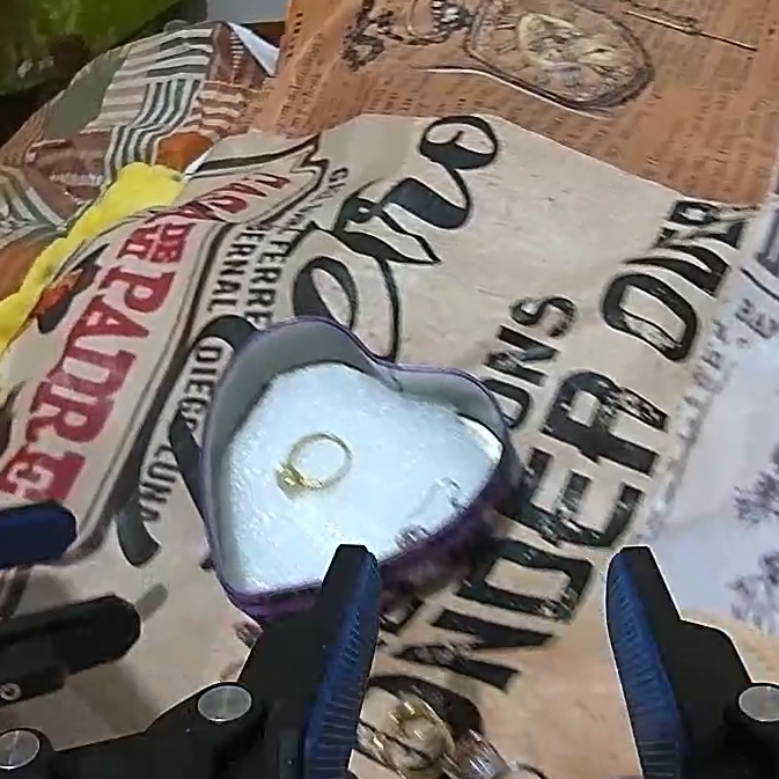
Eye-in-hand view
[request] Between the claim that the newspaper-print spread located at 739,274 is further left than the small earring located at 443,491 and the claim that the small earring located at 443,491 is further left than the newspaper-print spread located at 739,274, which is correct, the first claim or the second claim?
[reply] the second claim
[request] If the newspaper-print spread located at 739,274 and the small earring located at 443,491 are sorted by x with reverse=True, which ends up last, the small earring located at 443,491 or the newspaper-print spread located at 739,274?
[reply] the small earring
